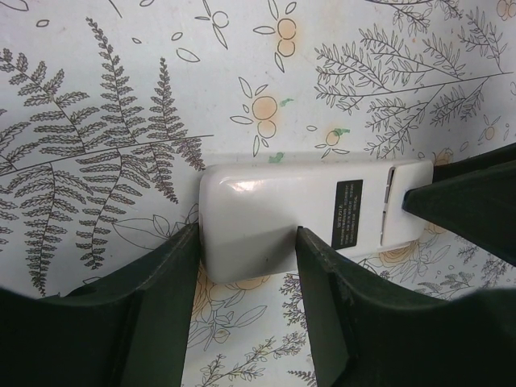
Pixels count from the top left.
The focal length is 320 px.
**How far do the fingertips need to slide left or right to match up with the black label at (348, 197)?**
50 mm right

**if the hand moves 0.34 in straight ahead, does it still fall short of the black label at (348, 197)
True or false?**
true

